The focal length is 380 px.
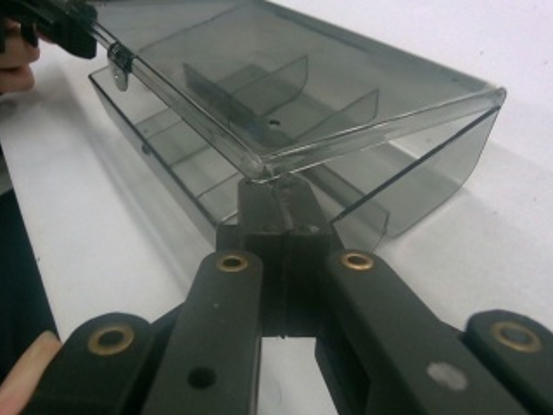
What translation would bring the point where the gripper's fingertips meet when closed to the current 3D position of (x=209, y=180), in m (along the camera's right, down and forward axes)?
(-0.036, -0.021, 0.093)

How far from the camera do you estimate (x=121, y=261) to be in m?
0.177

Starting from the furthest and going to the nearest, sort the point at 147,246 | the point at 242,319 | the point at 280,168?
the point at 147,246, the point at 280,168, the point at 242,319

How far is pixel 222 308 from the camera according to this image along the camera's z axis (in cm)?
6.0

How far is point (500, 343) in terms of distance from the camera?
0.058m

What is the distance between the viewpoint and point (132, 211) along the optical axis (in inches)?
7.82

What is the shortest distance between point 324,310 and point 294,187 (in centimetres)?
3.5

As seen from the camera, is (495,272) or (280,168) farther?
(495,272)

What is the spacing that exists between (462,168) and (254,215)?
0.121 metres

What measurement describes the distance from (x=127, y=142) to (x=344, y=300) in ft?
0.710

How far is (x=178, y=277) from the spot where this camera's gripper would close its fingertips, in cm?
7.5

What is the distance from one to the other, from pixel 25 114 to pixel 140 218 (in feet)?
0.570

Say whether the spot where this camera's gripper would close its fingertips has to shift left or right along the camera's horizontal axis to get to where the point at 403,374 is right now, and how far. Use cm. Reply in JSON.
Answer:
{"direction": "right", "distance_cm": 1.7}

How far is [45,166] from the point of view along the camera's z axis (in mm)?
233

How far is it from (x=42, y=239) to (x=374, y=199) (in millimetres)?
172

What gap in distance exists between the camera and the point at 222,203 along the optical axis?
0.637 ft

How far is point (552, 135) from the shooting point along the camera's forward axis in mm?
207

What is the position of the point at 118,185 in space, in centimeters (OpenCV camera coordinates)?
(-9.3, -1.3, 21.4)

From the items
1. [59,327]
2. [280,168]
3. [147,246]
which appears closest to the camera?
[280,168]

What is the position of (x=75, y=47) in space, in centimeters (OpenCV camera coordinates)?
(-11.6, -9.2, 20.5)

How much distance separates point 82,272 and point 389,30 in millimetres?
282

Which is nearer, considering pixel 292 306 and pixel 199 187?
pixel 292 306

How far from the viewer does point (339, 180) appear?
0.193 meters

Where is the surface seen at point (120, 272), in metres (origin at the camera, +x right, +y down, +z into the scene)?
(-0.075, 0.031, 0.173)

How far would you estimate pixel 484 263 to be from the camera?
161mm

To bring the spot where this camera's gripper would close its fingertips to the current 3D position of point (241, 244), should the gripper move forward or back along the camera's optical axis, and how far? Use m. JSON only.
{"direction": "back", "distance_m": 0.031}

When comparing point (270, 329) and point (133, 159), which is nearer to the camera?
point (270, 329)
